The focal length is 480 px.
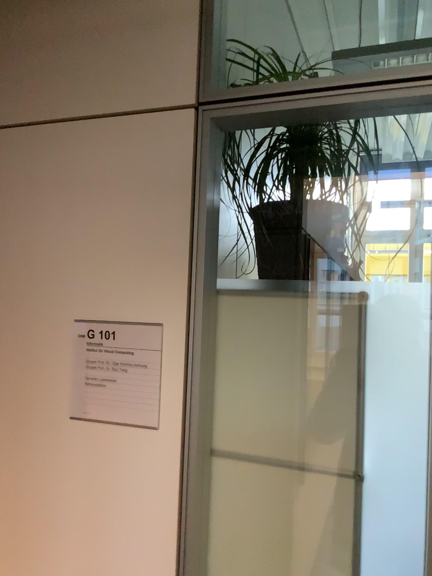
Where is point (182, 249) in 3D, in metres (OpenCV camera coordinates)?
(-0.07, -0.07, 0.98)

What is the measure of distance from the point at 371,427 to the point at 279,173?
63cm

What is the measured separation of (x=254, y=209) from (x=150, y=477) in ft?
2.25

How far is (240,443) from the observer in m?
1.02

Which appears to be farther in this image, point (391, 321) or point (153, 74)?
point (153, 74)

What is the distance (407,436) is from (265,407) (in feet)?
0.92

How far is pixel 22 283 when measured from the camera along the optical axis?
1115mm

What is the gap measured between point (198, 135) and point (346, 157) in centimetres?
48

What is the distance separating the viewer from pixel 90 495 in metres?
1.02

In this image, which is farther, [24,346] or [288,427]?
[24,346]

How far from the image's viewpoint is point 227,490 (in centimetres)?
103

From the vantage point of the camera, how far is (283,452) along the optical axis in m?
0.99

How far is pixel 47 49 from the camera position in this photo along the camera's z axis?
1124mm

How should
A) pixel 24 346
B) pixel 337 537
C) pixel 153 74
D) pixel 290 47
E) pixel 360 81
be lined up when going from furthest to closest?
1. pixel 290 47
2. pixel 24 346
3. pixel 153 74
4. pixel 337 537
5. pixel 360 81

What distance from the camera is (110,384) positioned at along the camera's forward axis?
1012 millimetres

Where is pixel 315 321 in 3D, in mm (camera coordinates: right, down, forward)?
(206, 82, 985)

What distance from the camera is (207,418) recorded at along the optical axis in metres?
1.03

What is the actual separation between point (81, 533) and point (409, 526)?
66 cm

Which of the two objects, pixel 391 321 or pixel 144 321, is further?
pixel 144 321

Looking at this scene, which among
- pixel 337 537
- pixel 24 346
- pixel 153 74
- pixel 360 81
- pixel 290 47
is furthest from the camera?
pixel 290 47

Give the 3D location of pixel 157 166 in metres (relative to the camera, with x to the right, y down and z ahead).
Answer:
(-0.12, -0.24, 1.00)

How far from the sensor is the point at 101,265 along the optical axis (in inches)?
40.9

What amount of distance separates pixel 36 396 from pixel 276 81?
873 mm
